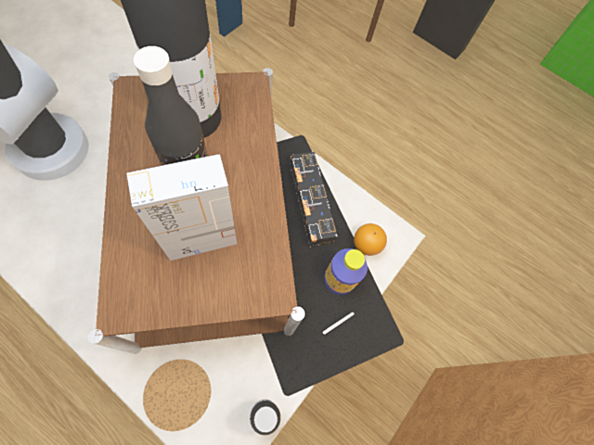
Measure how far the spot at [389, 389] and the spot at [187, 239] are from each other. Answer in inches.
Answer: 41.1 inches
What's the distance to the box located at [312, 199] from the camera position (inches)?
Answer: 28.1 inches
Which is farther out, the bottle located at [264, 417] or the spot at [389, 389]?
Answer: the spot at [389, 389]
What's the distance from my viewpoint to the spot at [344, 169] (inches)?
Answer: 61.7 inches
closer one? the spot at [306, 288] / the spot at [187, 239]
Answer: the spot at [187, 239]
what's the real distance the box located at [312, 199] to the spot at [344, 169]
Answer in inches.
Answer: 35.0 inches
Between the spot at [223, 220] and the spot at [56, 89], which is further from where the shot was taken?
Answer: the spot at [56, 89]
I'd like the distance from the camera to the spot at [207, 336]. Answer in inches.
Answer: 24.8 inches
